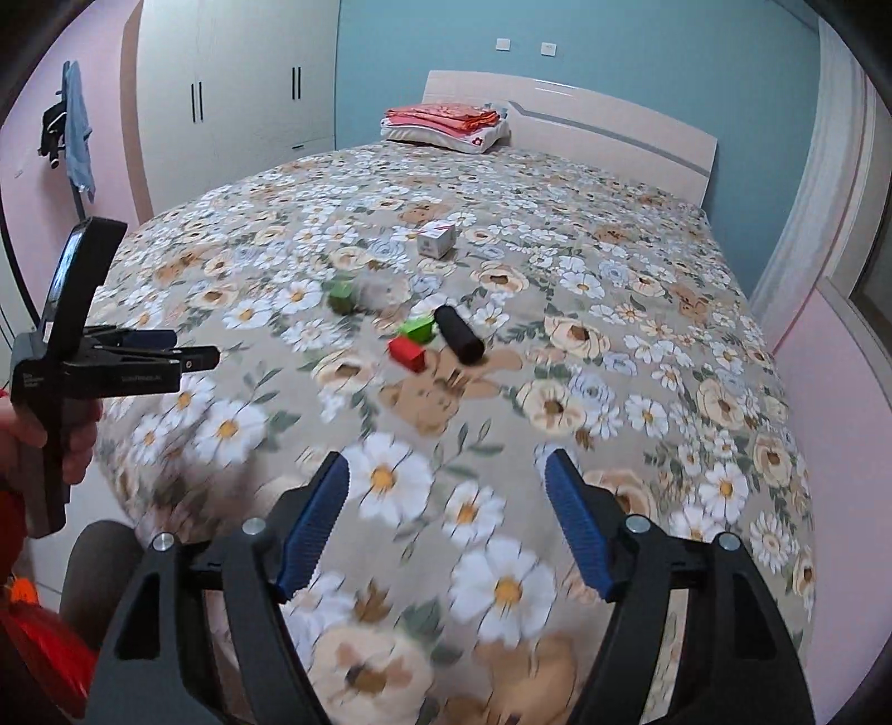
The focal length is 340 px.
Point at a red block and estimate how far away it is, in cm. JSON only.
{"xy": [404, 351], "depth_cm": 36.7}
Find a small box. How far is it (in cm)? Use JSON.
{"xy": [438, 237], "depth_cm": 52.0}
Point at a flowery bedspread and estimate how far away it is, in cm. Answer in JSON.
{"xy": [447, 605], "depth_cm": 19.4}
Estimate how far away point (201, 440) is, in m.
0.26
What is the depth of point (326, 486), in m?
0.10
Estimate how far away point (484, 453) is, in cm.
29.3
